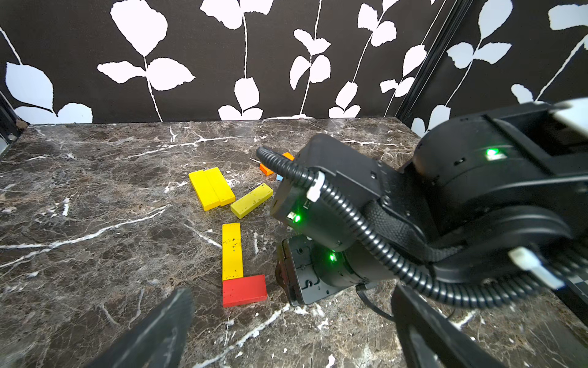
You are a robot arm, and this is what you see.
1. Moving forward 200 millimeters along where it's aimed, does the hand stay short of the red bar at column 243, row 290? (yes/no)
No.
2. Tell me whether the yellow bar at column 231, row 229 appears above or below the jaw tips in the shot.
Above.
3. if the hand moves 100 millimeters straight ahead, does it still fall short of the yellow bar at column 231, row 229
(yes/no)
Yes.
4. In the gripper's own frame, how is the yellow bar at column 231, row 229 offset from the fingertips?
97 millimeters to the left, 142 millimeters down, 215 millimeters forward.
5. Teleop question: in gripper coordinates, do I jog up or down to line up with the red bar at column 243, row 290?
Down.
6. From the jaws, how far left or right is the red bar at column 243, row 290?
62 millimeters to the left.
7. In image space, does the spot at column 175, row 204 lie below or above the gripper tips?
Above.
